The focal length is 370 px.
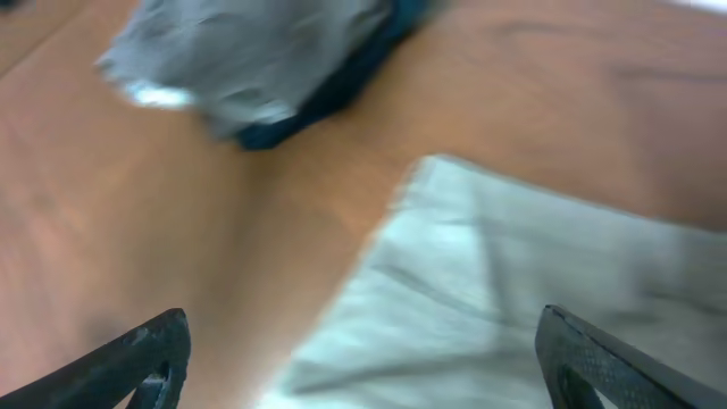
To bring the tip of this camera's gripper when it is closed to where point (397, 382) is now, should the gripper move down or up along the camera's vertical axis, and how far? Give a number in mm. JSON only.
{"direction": "down", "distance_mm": 91}

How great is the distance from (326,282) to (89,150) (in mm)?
359

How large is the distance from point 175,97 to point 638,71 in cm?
39.5

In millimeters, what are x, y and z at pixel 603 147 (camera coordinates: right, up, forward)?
(192, 44, 289)

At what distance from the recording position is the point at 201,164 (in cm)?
38.9

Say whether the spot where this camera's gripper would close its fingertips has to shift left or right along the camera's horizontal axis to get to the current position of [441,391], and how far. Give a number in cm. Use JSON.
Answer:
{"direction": "right", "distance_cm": 5.5}

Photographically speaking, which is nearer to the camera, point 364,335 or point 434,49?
point 364,335

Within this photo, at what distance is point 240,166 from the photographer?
1.226 feet

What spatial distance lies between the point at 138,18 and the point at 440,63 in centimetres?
32.2

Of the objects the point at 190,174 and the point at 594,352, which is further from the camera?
the point at 190,174

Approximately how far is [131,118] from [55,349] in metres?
0.264

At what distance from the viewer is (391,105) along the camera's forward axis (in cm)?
35.8

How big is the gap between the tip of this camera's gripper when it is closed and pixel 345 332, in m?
0.197

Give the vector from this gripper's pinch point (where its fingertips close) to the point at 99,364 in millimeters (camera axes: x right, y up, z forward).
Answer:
(-47, 6, -28)

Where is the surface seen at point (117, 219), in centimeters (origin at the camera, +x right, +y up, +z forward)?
(-25.6, -1.8, 38.6)

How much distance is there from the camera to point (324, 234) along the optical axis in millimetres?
320

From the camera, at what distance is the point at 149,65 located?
0.345m

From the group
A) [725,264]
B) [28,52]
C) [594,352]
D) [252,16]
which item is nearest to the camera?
[594,352]

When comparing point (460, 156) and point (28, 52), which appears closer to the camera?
point (460, 156)

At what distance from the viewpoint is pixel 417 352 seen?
26.3cm

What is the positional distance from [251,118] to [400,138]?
132 mm

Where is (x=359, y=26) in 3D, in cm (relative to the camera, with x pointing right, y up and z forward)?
(-0.1, 15.9, 33.2)

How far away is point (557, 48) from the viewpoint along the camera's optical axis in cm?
33.6

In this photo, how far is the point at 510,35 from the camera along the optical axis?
35.5 centimetres

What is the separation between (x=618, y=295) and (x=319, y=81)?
0.279 metres

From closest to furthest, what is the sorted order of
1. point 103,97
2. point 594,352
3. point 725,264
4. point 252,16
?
point 594,352
point 725,264
point 252,16
point 103,97

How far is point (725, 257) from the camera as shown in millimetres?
239
